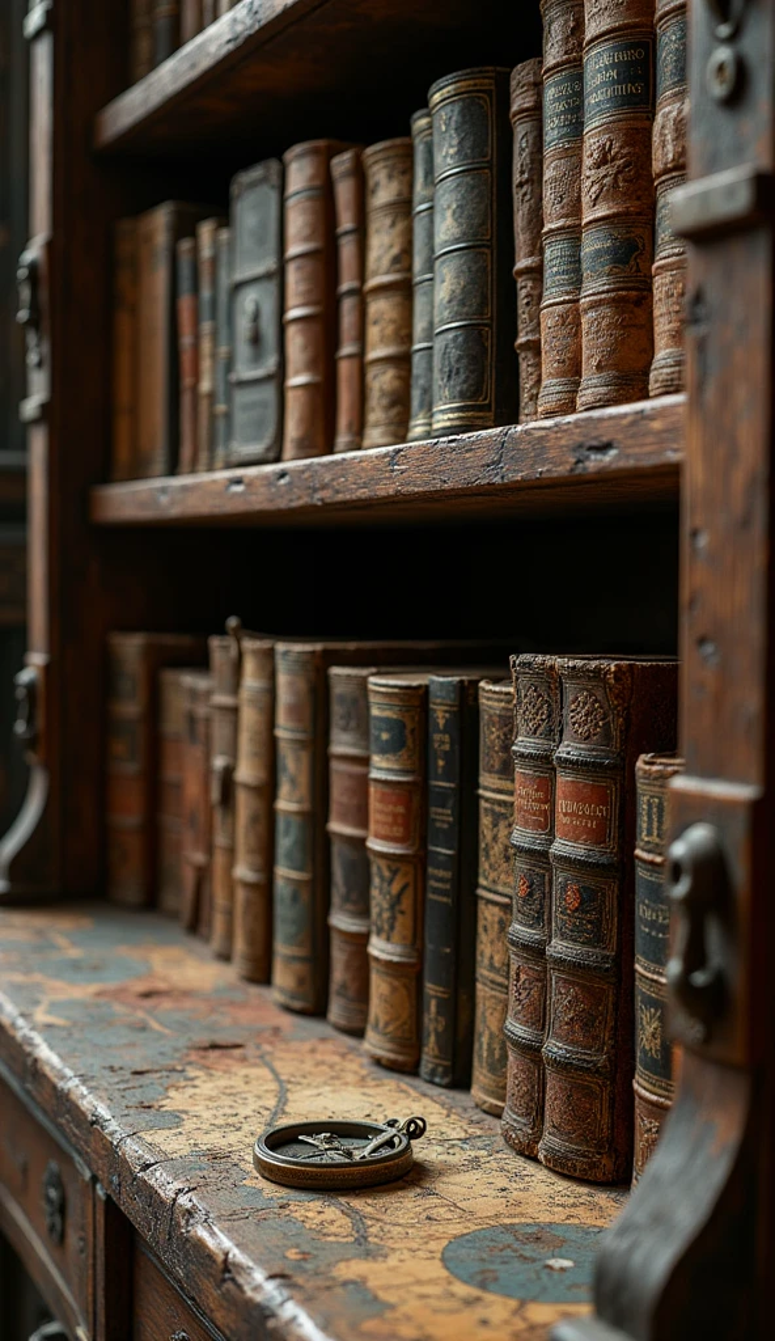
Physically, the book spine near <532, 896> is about 0.259 m in length.
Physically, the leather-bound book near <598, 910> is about 0.261 m in length.
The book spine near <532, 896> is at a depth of 1.157 m.
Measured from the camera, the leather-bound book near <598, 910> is 1.112 m away.
